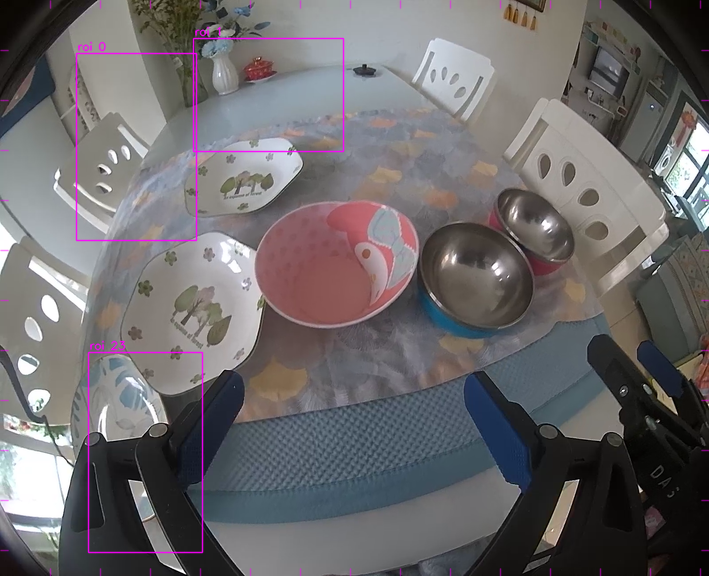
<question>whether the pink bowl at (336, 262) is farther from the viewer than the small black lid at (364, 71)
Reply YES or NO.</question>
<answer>NO</answer>
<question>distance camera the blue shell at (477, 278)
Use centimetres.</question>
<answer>27.0</answer>
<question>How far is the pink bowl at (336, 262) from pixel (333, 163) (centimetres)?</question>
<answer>20.2</answer>
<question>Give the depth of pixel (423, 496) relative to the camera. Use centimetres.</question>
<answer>19.7</answer>
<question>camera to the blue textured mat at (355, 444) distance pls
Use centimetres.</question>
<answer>22.2</answer>
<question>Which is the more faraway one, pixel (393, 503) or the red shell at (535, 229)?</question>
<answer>red shell at (535, 229)</answer>
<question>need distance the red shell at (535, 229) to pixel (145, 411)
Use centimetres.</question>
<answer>51.8</answer>
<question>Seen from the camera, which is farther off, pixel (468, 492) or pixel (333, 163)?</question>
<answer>pixel (333, 163)</answer>
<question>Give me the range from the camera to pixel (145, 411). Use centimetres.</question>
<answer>21.4</answer>
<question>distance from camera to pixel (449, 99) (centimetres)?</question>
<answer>60.0</answer>
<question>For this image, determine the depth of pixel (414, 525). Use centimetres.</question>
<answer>18.3</answer>
